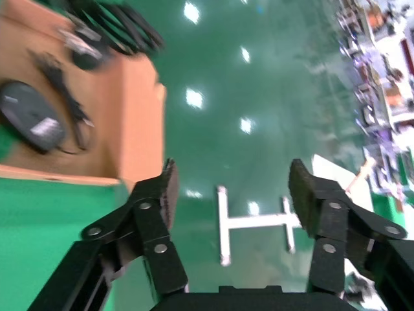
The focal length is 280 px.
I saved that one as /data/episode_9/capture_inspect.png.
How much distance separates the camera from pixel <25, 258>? 34.1 cm
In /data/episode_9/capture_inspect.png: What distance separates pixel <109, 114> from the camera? 45.5 cm
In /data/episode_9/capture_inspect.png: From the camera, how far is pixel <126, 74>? 47.3 cm
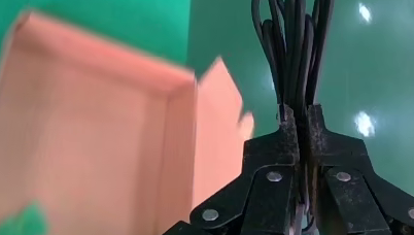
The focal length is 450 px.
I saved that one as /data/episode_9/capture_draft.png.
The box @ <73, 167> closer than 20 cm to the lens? No
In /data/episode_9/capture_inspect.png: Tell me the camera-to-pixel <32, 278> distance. 34.3 cm
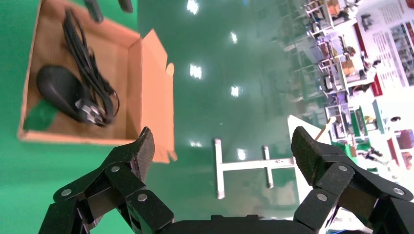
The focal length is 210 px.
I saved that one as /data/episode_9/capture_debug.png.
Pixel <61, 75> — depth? 36.8 cm
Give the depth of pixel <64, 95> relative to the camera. 36.5 cm
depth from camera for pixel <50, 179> 33.6 cm
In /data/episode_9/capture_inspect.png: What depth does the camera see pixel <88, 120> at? 43.4 cm
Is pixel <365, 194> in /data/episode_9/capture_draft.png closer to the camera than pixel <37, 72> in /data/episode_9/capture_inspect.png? Yes
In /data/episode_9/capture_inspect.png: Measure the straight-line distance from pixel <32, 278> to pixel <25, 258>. 2.6 cm
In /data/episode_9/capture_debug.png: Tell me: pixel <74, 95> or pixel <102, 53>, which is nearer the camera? Pixel <74, 95>
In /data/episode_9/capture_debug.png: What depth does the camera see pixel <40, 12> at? 37.9 cm
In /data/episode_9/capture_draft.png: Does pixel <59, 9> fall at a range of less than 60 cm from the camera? Yes
